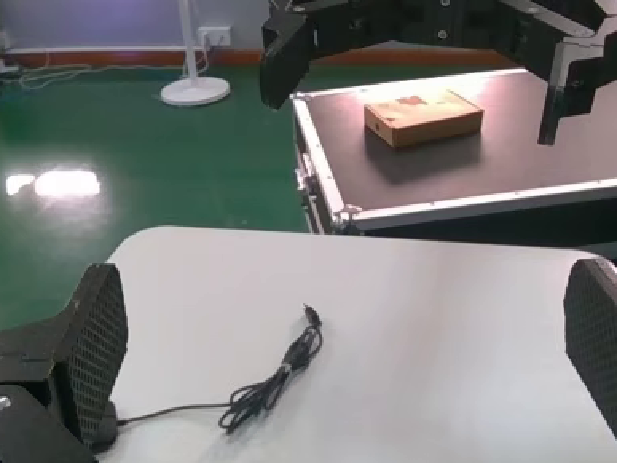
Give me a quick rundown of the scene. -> A white table with rounded corners fills the foreground, with a bundled black cable lying on it and black gripper parts at the edges. Behind it is a dark case with metal edging and a cardboard box on top. A white stand with a round base is on the floor near the wall.
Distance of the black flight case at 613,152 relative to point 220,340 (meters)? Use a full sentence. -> The distance of point 220,340 from the black flight case at 613,152 is about 1.16 m.
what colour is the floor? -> Green
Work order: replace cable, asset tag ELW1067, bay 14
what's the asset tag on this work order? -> ELW1067
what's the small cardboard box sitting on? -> The dark-topped case with metal edges
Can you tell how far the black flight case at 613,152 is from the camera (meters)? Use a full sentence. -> Seen from the camera, the black flight case at 613,152 lies at a depth of 1.52 m.
